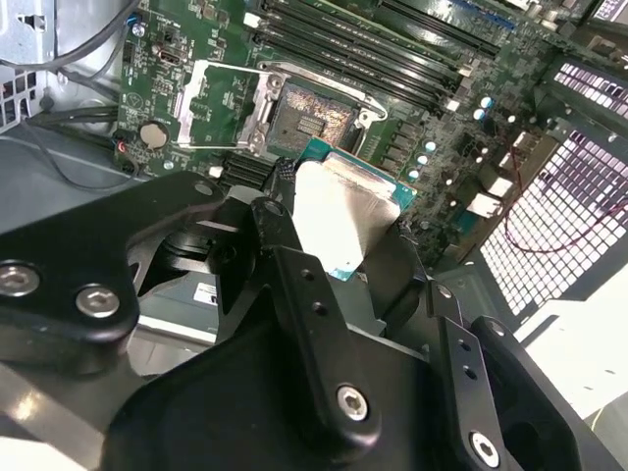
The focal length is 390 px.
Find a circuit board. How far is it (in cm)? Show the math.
Location: (417, 85)
Edge pixels: (118, 132), (538, 132)
Span in pixels = 538 − 118 = 420 px
Physical span ≈ 32.1 cm
Distance = focal length × physical span / span in pixels = 390 × 32.1 / 420 = 29.8 cm
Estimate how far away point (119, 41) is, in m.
0.276
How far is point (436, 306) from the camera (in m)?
0.109
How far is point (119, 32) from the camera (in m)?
0.276
